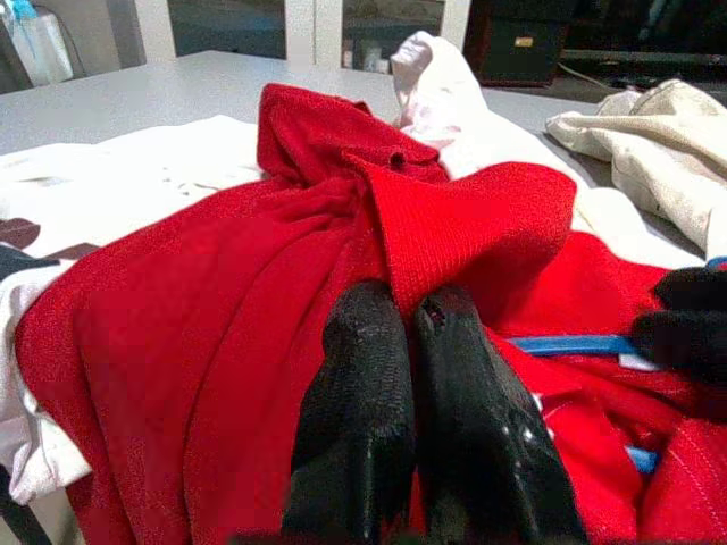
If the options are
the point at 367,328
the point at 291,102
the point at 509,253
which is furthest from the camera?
the point at 291,102

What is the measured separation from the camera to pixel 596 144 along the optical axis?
468mm

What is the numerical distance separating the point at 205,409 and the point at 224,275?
64mm

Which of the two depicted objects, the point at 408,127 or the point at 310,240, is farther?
the point at 408,127

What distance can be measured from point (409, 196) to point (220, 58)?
1.002 metres

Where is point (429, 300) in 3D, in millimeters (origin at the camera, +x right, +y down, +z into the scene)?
(10, 6, 80)

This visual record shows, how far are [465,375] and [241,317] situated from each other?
0.149 meters

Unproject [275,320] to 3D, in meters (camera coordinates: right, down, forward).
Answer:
(-0.042, 0.023, 0.192)

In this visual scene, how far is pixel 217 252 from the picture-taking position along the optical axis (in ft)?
0.747

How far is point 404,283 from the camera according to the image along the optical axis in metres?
0.081

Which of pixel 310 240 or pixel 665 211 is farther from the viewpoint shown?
pixel 665 211

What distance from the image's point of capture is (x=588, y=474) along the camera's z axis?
13.3 cm

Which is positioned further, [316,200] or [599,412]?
[316,200]

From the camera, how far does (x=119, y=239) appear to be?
26.3 centimetres

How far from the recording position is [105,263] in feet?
0.779

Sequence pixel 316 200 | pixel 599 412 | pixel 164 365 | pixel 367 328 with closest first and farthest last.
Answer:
pixel 367 328 → pixel 599 412 → pixel 164 365 → pixel 316 200

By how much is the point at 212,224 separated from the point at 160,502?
0.469ft

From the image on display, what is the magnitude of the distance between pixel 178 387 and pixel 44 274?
0.111m

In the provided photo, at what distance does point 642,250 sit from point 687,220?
5.4 centimetres

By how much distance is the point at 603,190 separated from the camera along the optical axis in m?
0.374

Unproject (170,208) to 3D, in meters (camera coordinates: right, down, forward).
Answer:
(-0.142, -0.040, 0.316)

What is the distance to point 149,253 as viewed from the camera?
0.237 m

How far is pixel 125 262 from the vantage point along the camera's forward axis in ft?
0.777
